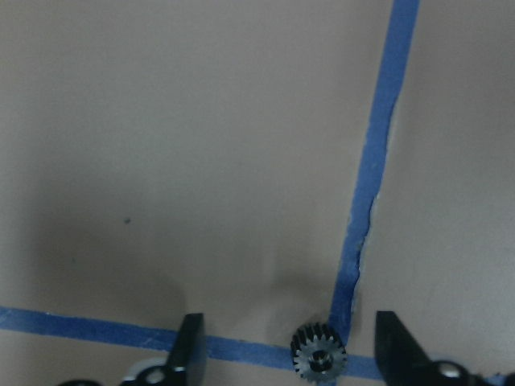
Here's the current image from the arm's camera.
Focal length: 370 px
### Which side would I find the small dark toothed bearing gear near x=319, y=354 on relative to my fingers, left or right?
right

